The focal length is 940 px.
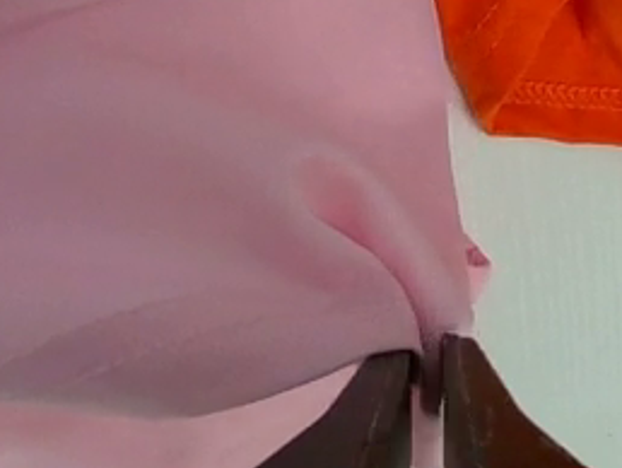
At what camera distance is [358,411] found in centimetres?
10.9

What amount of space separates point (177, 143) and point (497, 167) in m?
0.115

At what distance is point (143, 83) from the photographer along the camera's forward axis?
21.1 centimetres

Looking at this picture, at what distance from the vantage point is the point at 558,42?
10.86 inches

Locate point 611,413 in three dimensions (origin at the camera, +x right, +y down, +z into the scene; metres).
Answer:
(0.107, 0.064, 0.325)

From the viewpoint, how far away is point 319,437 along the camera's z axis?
0.101m

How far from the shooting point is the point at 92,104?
0.209 metres

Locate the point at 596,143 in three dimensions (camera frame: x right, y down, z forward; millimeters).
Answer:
(91, -29, 291)

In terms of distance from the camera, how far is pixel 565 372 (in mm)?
312

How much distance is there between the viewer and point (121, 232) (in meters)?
0.203

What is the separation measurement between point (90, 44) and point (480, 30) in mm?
104

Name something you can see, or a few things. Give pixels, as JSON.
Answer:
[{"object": "pink cloth", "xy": [372, 271]}]

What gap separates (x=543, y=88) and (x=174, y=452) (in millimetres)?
151

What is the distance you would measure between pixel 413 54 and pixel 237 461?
12.7 cm

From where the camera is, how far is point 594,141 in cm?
28.5
